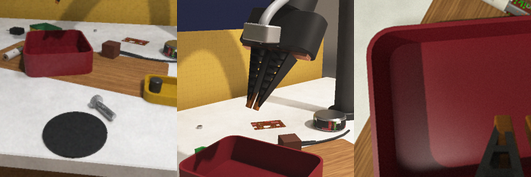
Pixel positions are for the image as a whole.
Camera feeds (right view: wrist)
**Question:** How far is the point at x=441, y=18 from the bin at x=462, y=95 (inches)? Use a full sentence.
**Answer:** The actual distance between the point at x=441, y=18 and the bin at x=462, y=95 is close to 3.6 inches.

**Question:** Distance from camera to the bin at x=462, y=95: does it exceed 6 inches? Yes or no?
**Answer:** yes

**Question:** Tell me whether the point at x=423, y=103 is closer to the camera than the point at x=489, y=24. Yes or no?
**Answer:** no

**Question:** How far away from the viewer does the point at x=487, y=94 sit (inches)? Tell me briefly.
**Answer:** The point at x=487, y=94 is at a depth of 9.6 inches.

**Question:** depth from camera for the point at x=417, y=74
Report lengths in inches. Use a full sentence.
**Answer:** The camera is separated from the point at x=417, y=74 by 9.9 inches.

**Question:** i need the depth for the point at x=455, y=130
Report lengths in inches. Use a full sentence.
**Answer:** The range from the camera to the point at x=455, y=130 is 9.6 inches.

**Question:** i need the depth for the point at x=441, y=18
Report lengths in inches. Use a full sentence.
**Answer:** From where the picture was taken, the point at x=441, y=18 is about 10.0 inches away.

**Question:** I need the actual distance from the point at x=487, y=94 to the point at x=489, y=24, not the on-screen one. Report lengths in inches. Use a full sentence.
**Answer:** A string stretched from the point at x=487, y=94 to the point at x=489, y=24 would measure 3.1 inches.

